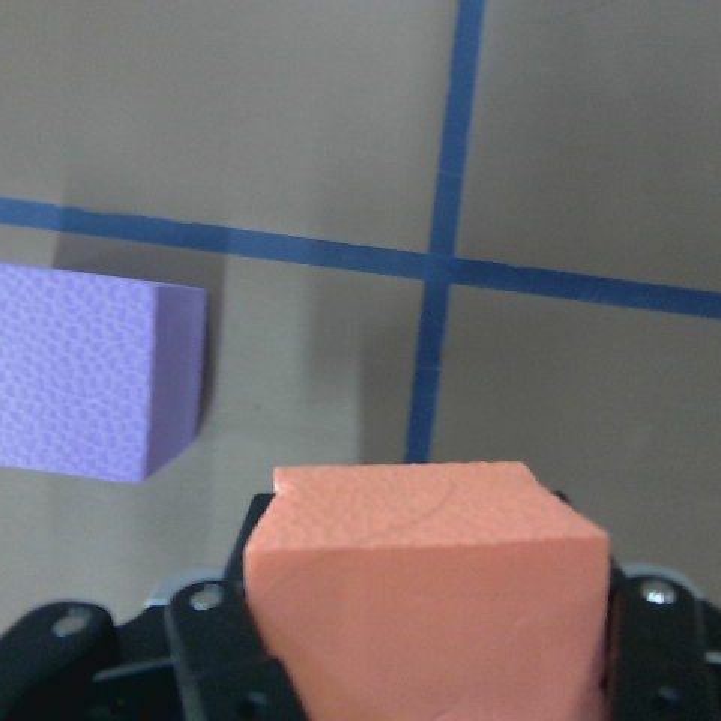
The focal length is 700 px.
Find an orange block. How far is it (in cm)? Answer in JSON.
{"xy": [433, 592], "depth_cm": 12.6}
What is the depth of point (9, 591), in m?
0.277
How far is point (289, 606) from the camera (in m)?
0.121
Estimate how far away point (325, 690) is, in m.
0.124
